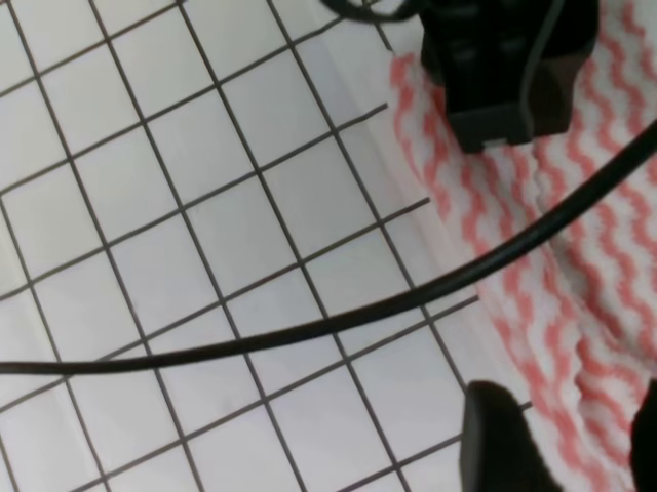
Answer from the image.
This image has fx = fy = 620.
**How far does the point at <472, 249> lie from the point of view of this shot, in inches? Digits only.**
10.8

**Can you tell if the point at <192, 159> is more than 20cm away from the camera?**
yes

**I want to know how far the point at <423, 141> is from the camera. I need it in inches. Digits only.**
11.1

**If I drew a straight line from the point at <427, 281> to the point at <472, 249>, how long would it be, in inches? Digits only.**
0.9

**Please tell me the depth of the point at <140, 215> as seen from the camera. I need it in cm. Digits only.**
30.5

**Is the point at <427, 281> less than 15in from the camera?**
yes

